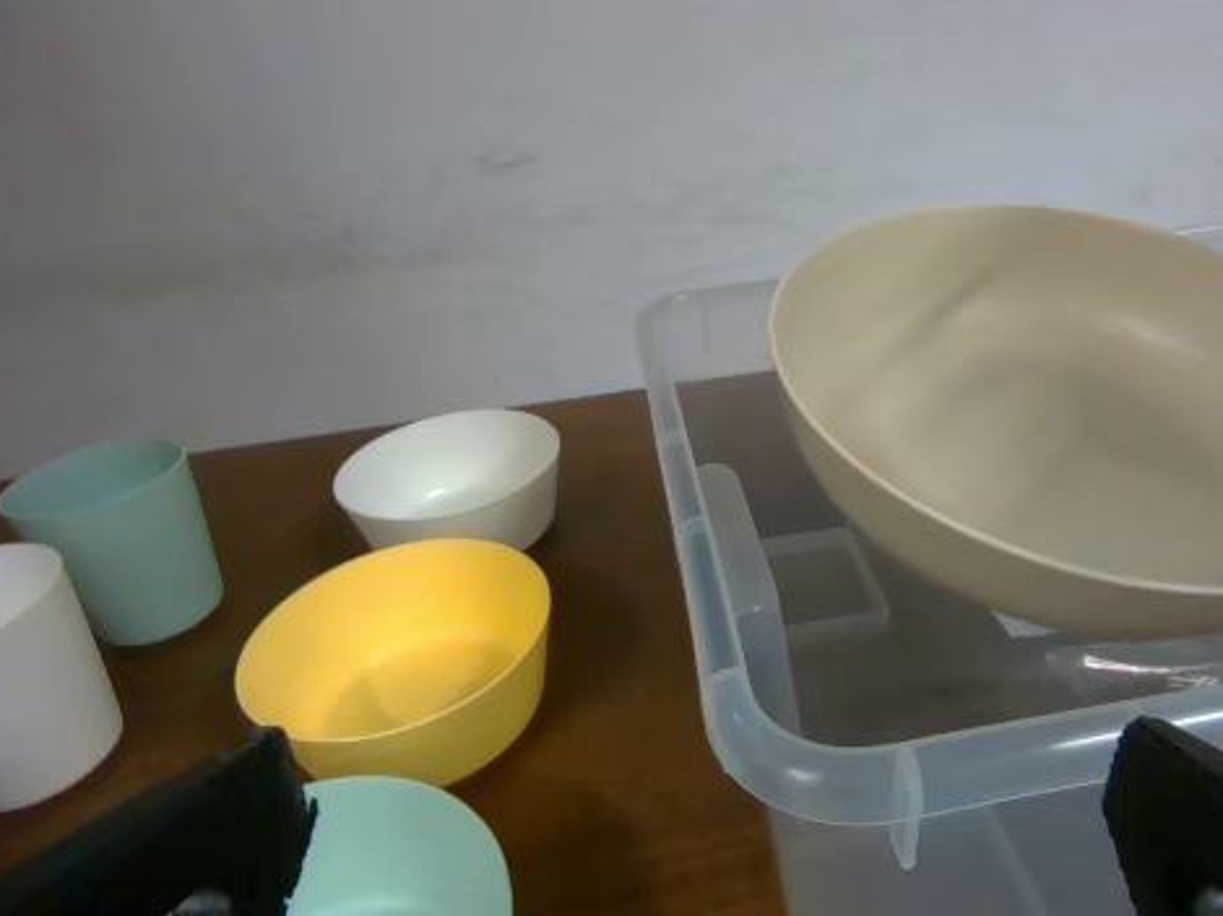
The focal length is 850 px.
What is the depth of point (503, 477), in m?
0.498
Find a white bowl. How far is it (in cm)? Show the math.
Location: (448, 477)
Edges: (336, 478), (555, 478)
Apparent size = 555 − 336 = 219 px
Physical size ≈ 12.1 cm
Distance from the camera = focal length × physical size / apparent size = 850 × 12.1 / 219 = 47.0 cm
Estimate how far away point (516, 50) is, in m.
0.525
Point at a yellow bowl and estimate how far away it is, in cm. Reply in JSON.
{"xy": [391, 662], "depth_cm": 37.3}
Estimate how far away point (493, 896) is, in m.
0.250
